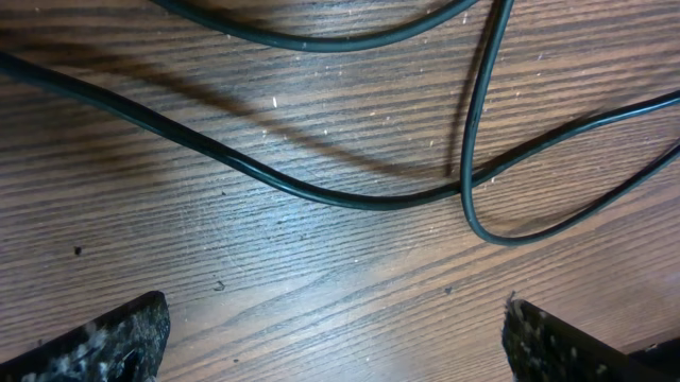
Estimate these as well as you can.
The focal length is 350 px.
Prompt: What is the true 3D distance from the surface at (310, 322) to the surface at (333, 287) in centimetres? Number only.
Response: 2.5

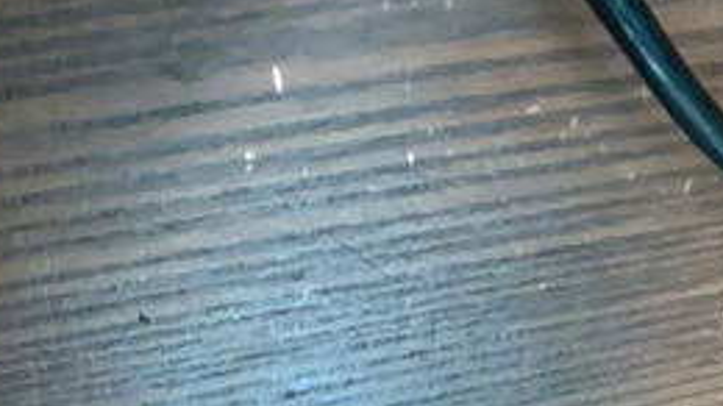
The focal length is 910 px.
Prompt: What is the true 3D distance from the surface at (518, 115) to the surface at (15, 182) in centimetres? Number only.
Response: 6.2

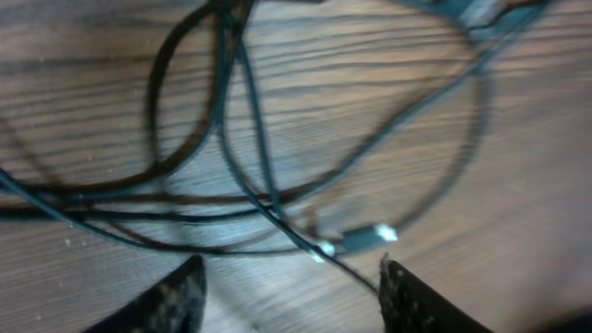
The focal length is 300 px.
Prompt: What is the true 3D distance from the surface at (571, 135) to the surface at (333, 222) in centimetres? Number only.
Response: 18.9

